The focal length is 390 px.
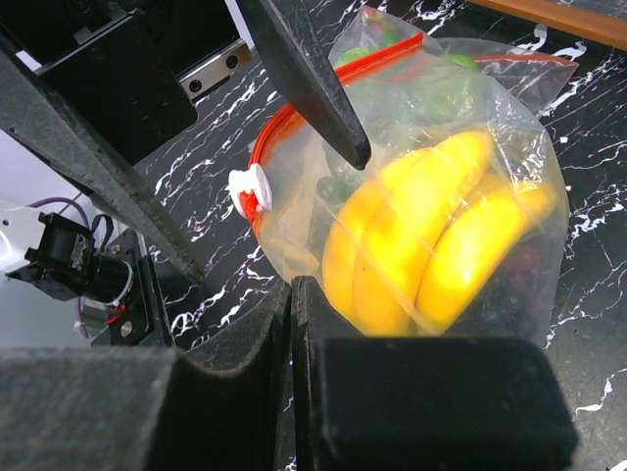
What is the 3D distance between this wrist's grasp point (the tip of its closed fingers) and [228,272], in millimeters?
329

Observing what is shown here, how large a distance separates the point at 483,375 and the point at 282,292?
0.095m

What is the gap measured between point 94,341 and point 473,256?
53.1 cm

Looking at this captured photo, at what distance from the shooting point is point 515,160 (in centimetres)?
21.6

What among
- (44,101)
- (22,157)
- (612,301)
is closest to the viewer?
(44,101)

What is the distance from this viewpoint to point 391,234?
0.213 meters

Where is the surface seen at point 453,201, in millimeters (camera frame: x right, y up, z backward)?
(76, 21, -211)

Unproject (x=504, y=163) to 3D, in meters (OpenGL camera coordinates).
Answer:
(0.107, 0.042, -0.215)

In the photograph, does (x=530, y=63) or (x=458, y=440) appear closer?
(x=458, y=440)

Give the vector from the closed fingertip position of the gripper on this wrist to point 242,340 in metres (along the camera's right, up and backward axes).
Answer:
(-0.007, -0.005, 0.067)

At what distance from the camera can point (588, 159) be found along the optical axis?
31.6 cm

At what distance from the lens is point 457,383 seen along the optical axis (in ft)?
0.104

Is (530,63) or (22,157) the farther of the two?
(22,157)

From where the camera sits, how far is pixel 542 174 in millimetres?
215

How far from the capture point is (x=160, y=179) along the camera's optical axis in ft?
2.063

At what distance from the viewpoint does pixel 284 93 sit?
0.525 ft

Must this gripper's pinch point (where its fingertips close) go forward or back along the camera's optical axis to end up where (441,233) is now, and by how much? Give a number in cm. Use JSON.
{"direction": "forward", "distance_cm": 6.0}

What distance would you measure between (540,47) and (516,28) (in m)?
0.041

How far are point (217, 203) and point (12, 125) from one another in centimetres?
42.1

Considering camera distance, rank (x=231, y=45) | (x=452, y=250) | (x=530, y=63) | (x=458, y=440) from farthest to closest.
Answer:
(x=530, y=63), (x=452, y=250), (x=231, y=45), (x=458, y=440)

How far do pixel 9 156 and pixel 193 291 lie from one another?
1.506 ft

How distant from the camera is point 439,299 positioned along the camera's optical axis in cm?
20.6

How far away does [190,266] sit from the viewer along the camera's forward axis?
0.400ft

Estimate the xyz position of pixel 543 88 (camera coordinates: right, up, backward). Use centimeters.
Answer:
(21.6, 14.2, -36.0)

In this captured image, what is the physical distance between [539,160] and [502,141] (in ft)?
0.076

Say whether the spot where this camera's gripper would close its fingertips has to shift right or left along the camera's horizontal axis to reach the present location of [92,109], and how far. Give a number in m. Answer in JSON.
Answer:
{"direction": "left", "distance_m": 0.077}

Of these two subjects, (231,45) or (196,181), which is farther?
(196,181)
